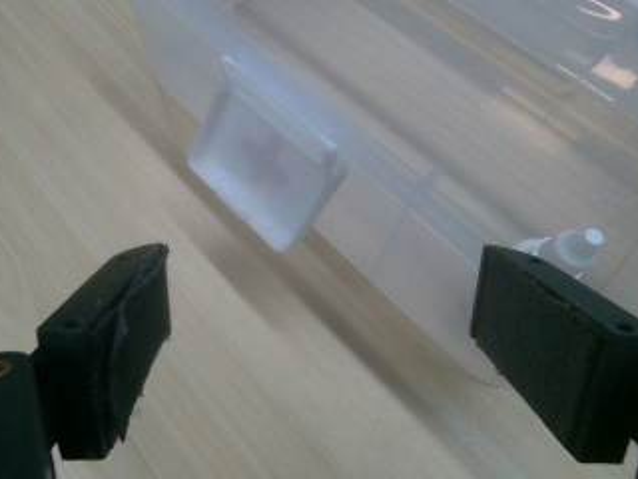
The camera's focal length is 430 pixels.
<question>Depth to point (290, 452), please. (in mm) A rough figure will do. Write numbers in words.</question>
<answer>Two hundred three millimetres</answer>
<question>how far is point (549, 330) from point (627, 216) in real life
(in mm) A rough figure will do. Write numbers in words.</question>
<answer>Two hundred forty-one millimetres</answer>
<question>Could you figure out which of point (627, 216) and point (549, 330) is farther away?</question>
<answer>Point (627, 216)</answer>
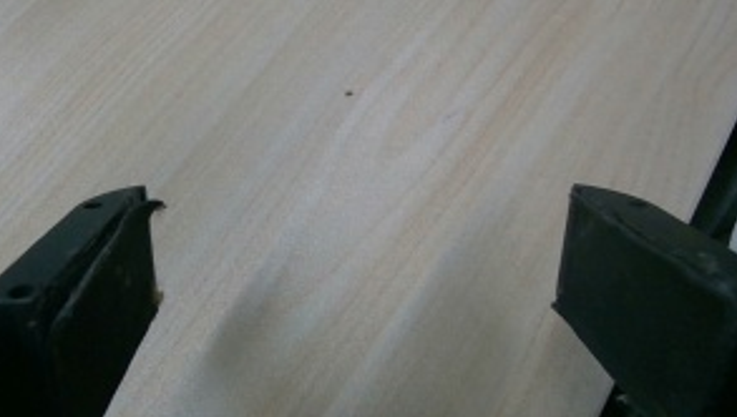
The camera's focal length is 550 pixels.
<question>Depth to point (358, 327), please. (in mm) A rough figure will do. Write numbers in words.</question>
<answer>One hundred twenty-four millimetres</answer>
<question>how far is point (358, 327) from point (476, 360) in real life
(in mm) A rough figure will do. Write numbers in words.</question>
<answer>Twenty-six millimetres</answer>
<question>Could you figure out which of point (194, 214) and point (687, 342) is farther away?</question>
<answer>Point (194, 214)</answer>
